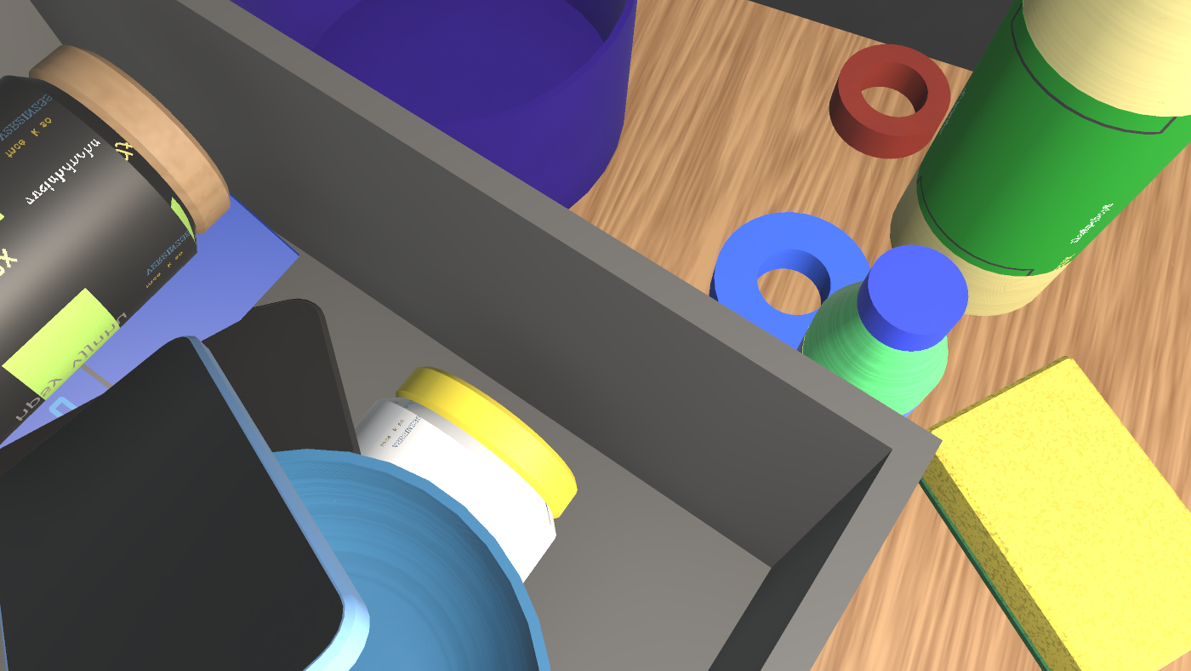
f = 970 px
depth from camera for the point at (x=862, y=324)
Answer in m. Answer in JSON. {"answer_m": 0.306}
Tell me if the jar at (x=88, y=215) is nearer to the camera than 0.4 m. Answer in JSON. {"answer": true}
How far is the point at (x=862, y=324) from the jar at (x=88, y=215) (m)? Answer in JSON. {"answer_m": 0.229}
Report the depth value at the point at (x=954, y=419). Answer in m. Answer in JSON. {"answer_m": 0.386}
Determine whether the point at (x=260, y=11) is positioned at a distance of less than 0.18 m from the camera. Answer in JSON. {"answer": false}
